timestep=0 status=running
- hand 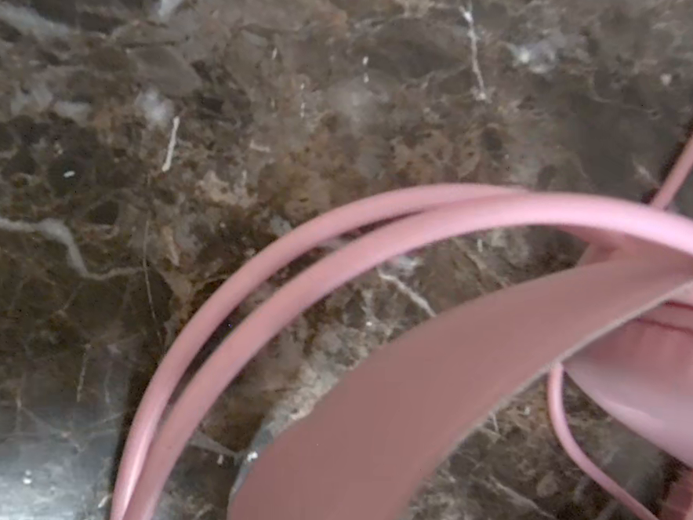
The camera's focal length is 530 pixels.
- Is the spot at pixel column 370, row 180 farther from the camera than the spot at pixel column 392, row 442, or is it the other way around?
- The spot at pixel column 370, row 180
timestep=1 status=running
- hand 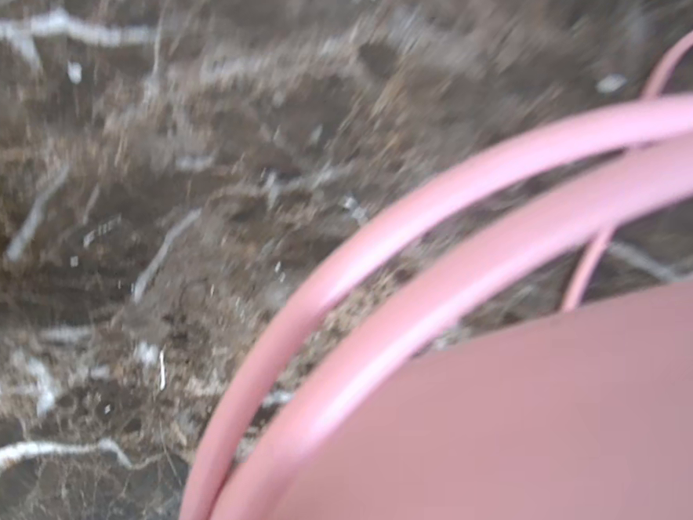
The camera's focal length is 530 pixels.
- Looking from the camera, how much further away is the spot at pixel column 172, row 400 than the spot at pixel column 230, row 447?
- 103mm
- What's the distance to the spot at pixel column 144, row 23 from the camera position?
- 204mm
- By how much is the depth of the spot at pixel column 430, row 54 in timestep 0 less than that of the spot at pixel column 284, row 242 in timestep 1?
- 45mm
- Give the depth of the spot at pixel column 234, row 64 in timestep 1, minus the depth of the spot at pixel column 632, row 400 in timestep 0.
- 48mm
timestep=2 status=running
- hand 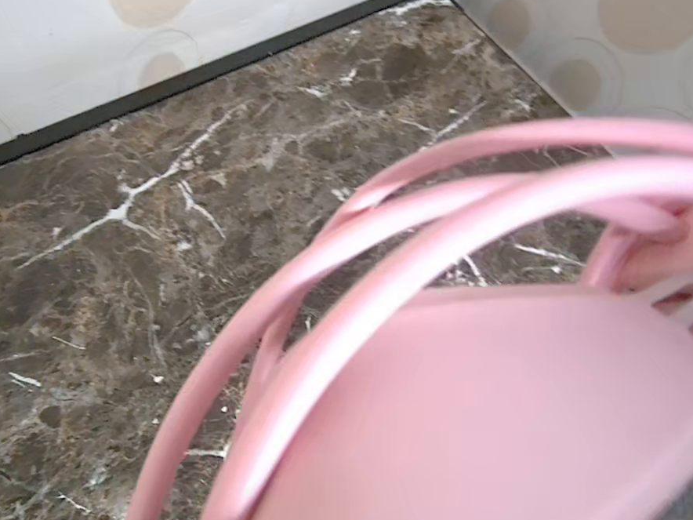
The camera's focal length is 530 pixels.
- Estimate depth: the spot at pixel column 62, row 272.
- 400mm
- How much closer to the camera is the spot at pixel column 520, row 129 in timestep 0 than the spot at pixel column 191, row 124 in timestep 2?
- 334mm
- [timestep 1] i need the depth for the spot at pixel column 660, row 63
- 241mm
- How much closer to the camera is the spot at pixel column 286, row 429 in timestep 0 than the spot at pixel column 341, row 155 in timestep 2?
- 419mm
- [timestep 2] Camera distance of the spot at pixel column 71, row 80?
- 472mm
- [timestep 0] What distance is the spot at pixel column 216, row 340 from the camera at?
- 130mm
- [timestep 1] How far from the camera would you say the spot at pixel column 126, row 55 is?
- 201mm
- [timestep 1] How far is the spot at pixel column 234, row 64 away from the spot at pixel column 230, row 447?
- 163mm
